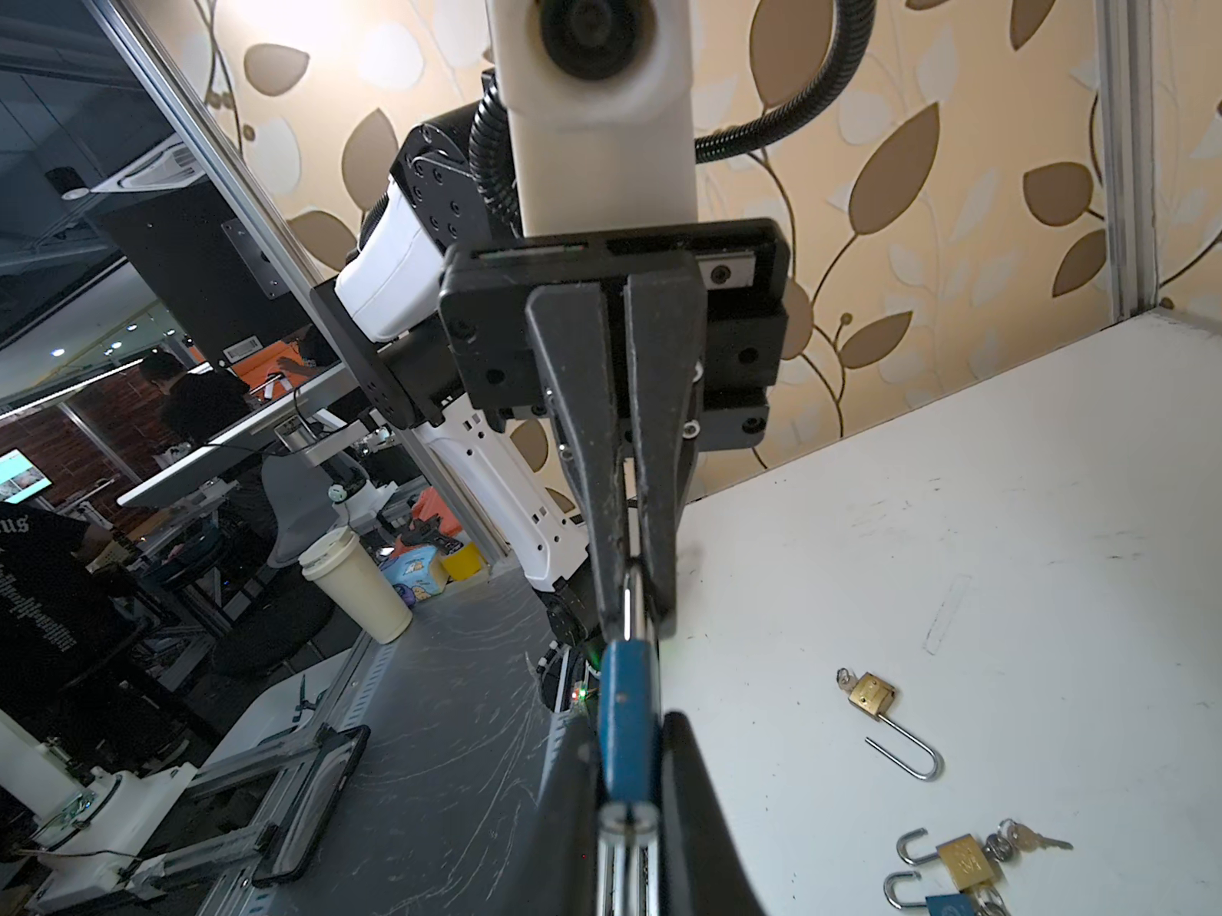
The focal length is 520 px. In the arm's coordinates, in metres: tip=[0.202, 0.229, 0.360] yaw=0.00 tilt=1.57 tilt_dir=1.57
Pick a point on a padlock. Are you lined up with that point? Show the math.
Padlock: pixel (962, 852)
Spot straight below the gripper: (625, 742)
Offset right in the image ≈ 0.084 m
Offset up in the image ≈ 0.123 m, ignoring height (the point only appears below the landing spot because of the viewpoint)
Image right, in the arm's axes = (cos(yaw), sin(yaw)) = (cos(0.00), sin(0.00)) = (1.000, 0.000)
Image up, in the arm's axes = (-sin(yaw), cos(yaw)) = (0.000, 1.000)
Move = offset right × image right + offset up × image up = 0.084 × (1.000, 0.000) + 0.123 × (0.000, 1.000) = (0.084, 0.123) m
Goal = tip + move = (0.202, 0.229) + (0.084, 0.123) = (0.286, 0.352) m
Distance to move = √(0.084² + 0.123²) = 0.149 m
Lined up (within 0.02 m)? 0.149 ≥ 0.02, so no
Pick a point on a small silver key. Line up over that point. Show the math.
Small silver key: pixel (1013, 830)
Spot straight below the gripper: (625, 742)
Offset right in the image ≈ 0.120 m
Offset up in the image ≈ 0.131 m, ignoring height (the point only appears below the landing spot because of the viewpoint)
Image right, in the arm's axes = (cos(yaw), sin(yaw)) = (cos(0.00), sin(0.00)) = (1.000, 0.000)
Image up, in the arm's axes = (-sin(yaw), cos(yaw)) = (0.000, 1.000)
Move = offset right × image right + offset up × image up = 0.120 × (1.000, 0.000) + 0.131 × (0.000, 1.000) = (0.120, 0.131) m
Goal = tip + move = (0.202, 0.229) + (0.120, 0.131) = (0.322, 0.360) m
Distance to move = √(0.120² + 0.131²) = 0.178 m
Lined up before moving (within 0.02 m)? 0.178 ≥ 0.02, so no
